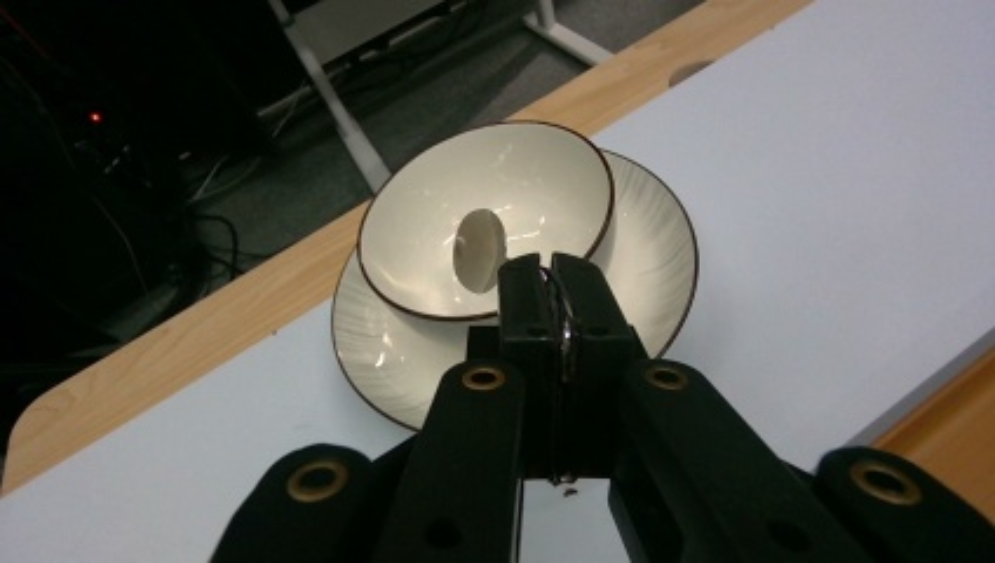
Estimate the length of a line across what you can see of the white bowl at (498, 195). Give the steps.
Real size ≈ 11.2 cm
Edge pixels: (371, 286), (595, 149)
Apparent size = √((595 − 371)² + (286 − 149)²) = 263 px
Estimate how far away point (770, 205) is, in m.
0.266
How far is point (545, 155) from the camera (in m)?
0.241
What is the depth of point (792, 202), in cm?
26.3
